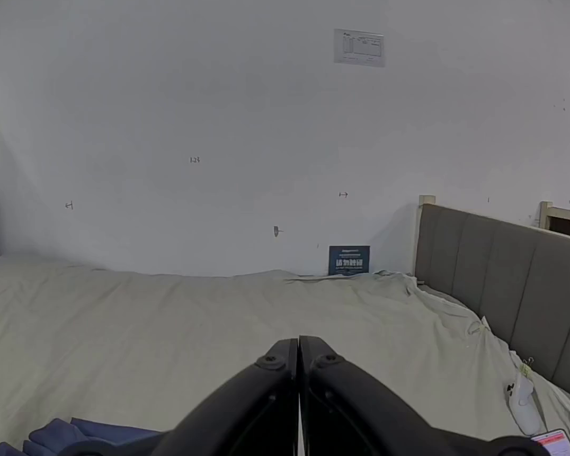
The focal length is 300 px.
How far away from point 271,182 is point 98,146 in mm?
786

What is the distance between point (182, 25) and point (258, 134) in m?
0.604

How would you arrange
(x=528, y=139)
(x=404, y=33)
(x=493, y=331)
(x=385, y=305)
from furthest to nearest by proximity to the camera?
(x=528, y=139), (x=404, y=33), (x=385, y=305), (x=493, y=331)

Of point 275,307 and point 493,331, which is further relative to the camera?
point 275,307

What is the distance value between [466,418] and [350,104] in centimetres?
112.7

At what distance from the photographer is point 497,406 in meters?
0.396

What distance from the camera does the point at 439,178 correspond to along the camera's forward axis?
1203 millimetres

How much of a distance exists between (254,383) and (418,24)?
1513mm

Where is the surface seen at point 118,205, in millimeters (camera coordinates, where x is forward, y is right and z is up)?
(1180, -719, 87)

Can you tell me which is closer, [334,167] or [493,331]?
[493,331]

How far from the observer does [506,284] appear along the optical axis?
0.586 metres

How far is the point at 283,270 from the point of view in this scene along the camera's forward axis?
1.249 m

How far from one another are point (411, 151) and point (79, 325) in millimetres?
1344

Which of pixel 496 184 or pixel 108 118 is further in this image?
pixel 496 184

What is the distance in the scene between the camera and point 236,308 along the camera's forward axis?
2.877ft

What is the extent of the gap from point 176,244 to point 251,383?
1.222 m

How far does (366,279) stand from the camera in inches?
44.26

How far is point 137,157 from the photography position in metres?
1.148

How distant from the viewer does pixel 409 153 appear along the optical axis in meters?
1.181

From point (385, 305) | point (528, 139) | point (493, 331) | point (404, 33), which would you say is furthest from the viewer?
point (528, 139)

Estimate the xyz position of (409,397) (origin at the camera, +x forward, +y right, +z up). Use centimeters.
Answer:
(47.2, 22.4, -31.8)

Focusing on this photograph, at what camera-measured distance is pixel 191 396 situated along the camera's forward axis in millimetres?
491

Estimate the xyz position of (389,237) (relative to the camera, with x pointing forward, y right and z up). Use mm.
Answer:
(1241, 448, -42)
